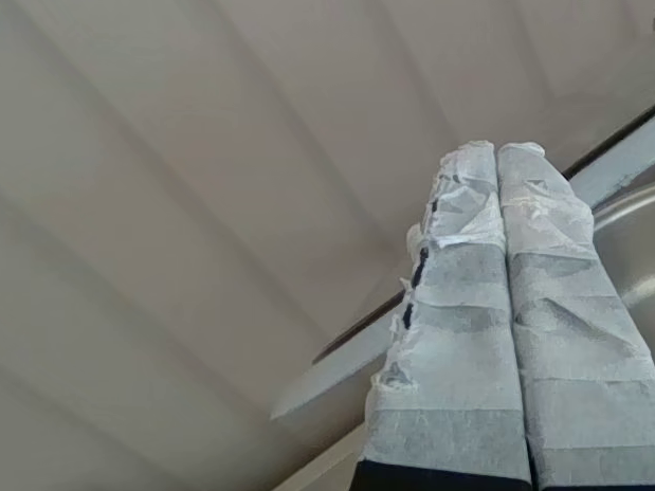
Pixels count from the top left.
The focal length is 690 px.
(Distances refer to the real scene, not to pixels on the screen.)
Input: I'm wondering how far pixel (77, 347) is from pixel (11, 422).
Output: about 6.5 centimeters
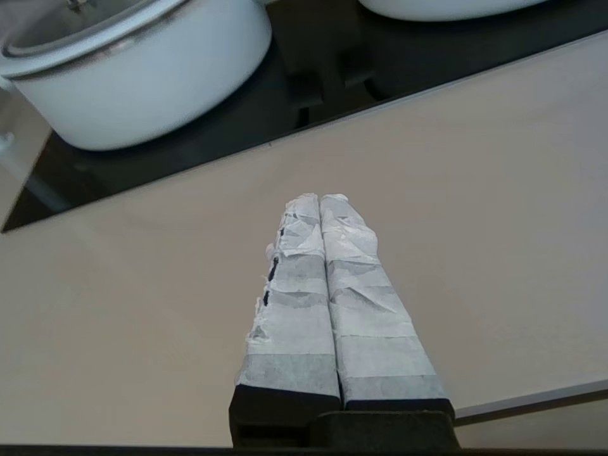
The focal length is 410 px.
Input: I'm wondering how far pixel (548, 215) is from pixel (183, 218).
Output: about 28.2 centimeters
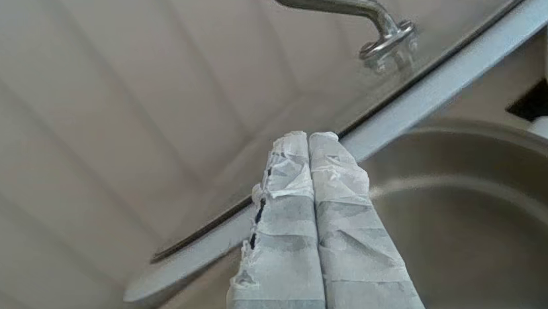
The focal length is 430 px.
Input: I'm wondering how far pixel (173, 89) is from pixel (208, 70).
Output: about 3.9 centimeters
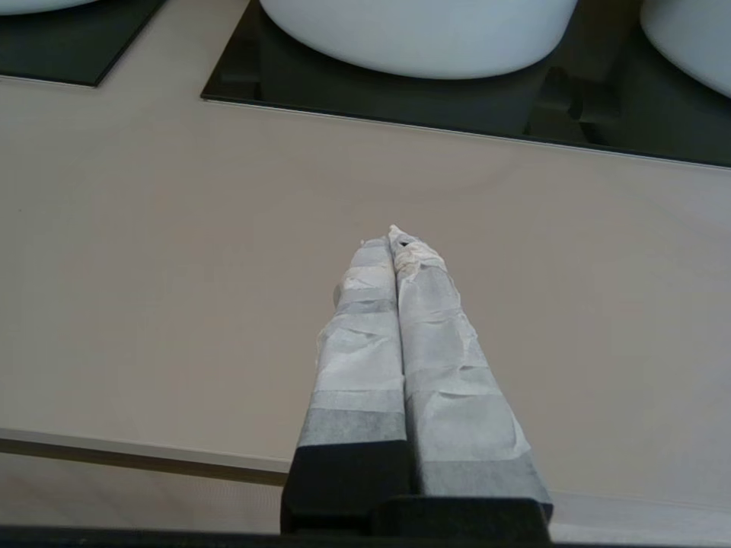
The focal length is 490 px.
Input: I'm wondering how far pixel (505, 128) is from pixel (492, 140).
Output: about 1.9 centimeters
